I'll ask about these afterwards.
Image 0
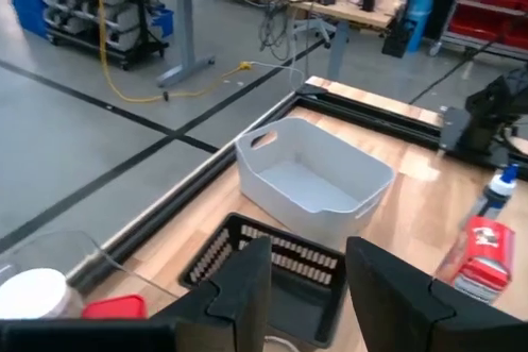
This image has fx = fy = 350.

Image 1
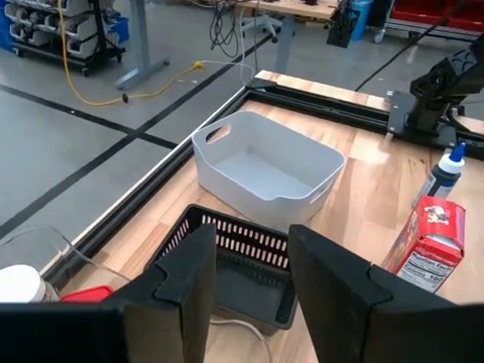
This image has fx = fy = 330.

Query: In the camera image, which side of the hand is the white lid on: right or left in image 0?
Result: left
